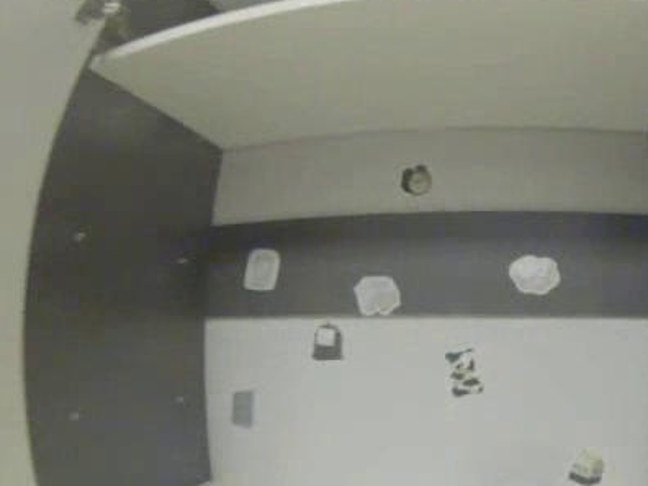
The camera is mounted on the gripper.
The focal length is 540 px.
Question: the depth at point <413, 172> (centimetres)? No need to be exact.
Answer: 60 centimetres.

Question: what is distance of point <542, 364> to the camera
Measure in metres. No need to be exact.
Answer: Somewhere near 0.49 metres.

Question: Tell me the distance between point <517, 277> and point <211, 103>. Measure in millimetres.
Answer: My estimate is 396 millimetres.

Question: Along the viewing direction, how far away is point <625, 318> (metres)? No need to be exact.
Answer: It's roughly 0.47 metres from the lens.

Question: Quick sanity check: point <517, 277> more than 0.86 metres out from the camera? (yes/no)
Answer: no

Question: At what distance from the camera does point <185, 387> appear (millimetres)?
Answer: The camera is 585 millimetres from point <185, 387>.

